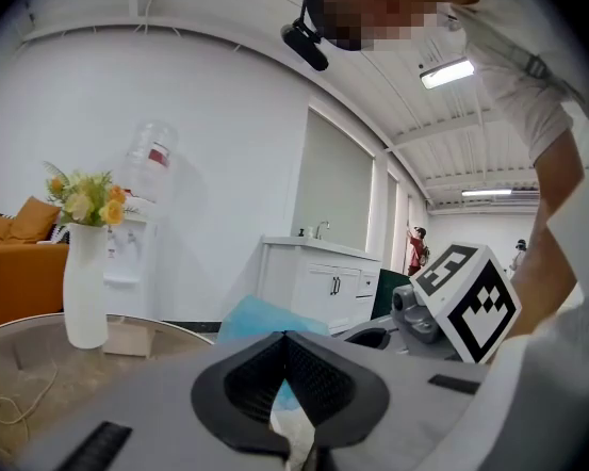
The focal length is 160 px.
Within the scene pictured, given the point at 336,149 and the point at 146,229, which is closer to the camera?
the point at 146,229

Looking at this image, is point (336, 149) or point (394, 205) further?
point (394, 205)

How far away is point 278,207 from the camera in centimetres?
140.0

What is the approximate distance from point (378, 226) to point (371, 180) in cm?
76.8

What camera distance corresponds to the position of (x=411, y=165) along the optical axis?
9.631 feet

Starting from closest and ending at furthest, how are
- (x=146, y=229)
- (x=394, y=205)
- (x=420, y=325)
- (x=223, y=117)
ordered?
(x=420, y=325) → (x=146, y=229) → (x=223, y=117) → (x=394, y=205)

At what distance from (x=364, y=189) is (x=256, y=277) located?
2.070 m

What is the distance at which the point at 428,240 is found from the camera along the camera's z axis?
393.9cm

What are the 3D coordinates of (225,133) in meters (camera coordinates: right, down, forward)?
(-0.549, -0.844, 1.142)

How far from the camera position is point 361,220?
2283mm

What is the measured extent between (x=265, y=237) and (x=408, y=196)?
385.7 cm

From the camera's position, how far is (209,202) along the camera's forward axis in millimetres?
1079

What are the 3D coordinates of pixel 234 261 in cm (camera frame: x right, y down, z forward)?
(-45.8, 19.8, 117.2)

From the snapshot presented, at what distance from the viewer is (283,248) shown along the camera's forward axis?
3.525 feet

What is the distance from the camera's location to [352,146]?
2246 millimetres

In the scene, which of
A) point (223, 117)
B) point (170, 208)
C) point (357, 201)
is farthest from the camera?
point (357, 201)

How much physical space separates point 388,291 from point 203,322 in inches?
75.75

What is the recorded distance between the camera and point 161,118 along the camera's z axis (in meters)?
0.857

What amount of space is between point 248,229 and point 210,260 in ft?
1.244

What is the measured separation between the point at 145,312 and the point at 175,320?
38.4 cm

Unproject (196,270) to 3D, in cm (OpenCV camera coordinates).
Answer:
(-69.9, 24.0, 101.2)

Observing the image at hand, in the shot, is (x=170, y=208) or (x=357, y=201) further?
(x=357, y=201)

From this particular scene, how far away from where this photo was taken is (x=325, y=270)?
1002 mm
